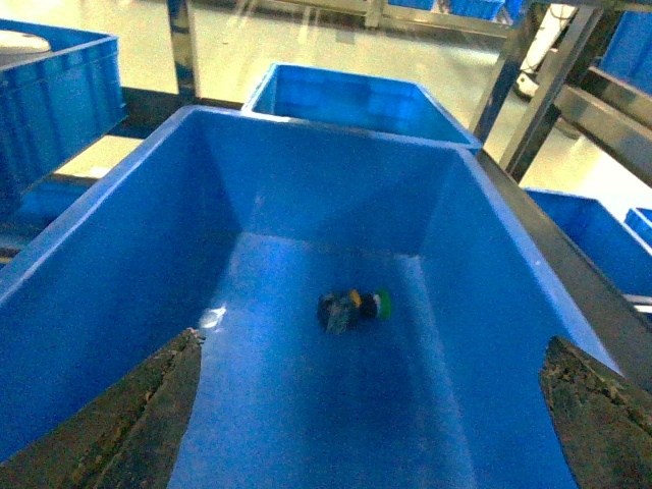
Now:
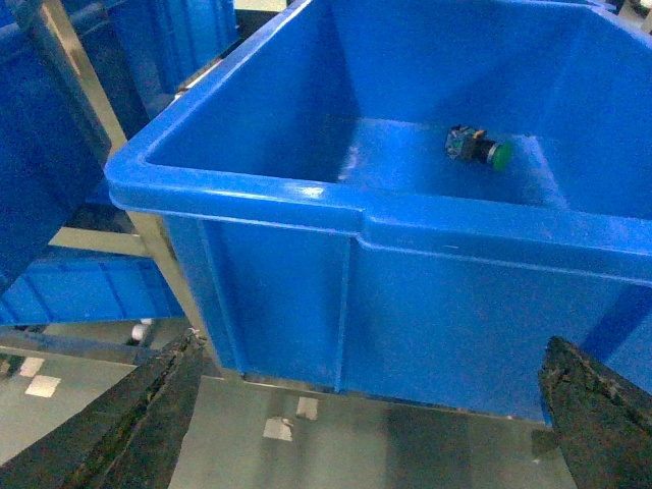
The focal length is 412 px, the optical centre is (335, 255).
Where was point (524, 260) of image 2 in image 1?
out of view
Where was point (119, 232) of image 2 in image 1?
out of view
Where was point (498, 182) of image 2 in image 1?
[377, 319]
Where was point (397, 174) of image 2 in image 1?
[272, 310]
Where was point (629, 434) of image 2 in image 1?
on the gripper
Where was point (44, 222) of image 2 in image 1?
out of view
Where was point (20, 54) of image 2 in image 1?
out of view
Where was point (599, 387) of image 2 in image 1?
on the gripper
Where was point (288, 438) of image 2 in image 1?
out of view
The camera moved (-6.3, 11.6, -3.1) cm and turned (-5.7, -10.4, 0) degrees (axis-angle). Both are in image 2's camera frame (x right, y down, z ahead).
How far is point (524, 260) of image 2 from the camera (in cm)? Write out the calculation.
Same point in image 1: out of view, so can't triangulate
Estimated depth ≈ 15.3 cm
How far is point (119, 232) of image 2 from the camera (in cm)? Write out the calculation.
Same point in image 1: out of view, so can't triangulate
Estimated depth ≈ 41.4 cm
